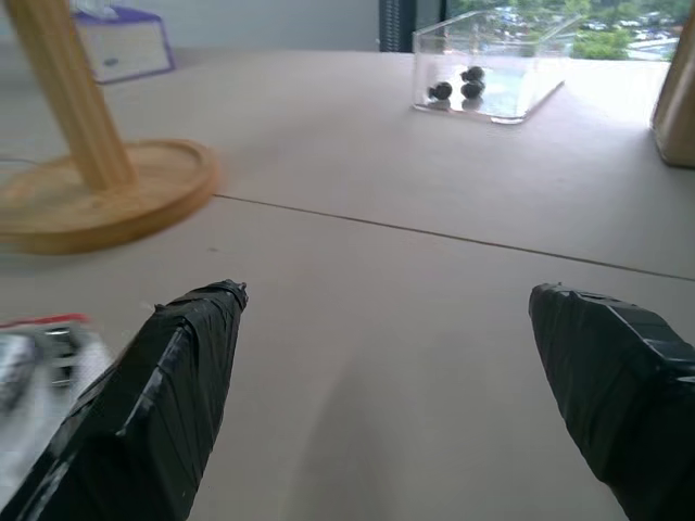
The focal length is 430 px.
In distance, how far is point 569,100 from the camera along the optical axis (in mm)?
395

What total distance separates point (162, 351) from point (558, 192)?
25.8cm

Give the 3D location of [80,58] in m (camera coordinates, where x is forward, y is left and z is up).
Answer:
(0.214, 0.132, 0.103)

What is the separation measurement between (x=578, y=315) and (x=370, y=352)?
0.088 metres

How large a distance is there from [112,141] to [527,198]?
0.242 meters

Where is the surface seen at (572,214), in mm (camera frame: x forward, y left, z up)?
(238, -130, 26)

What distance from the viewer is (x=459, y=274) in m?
0.201

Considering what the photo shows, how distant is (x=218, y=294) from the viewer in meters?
0.093

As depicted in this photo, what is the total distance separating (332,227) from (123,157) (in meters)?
0.129

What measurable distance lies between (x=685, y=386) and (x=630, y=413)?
0.034 feet

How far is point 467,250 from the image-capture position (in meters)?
0.217

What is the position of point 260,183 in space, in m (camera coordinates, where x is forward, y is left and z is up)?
(0.283, 0.054, 0.051)

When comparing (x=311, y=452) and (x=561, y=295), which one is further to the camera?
(x=311, y=452)

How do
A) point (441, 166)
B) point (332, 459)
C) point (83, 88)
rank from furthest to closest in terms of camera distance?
point (441, 166), point (83, 88), point (332, 459)

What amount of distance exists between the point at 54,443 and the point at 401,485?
9.3 centimetres

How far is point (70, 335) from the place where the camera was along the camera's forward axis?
5.53 inches

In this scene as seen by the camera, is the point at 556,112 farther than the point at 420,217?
Yes

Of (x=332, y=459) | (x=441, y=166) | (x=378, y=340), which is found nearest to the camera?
(x=332, y=459)

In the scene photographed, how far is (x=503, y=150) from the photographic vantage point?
12.39 inches

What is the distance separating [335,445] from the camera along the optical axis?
0.424 ft

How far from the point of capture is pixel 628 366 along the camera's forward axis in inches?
2.57

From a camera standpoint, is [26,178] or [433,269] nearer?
[433,269]

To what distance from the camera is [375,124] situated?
367 millimetres
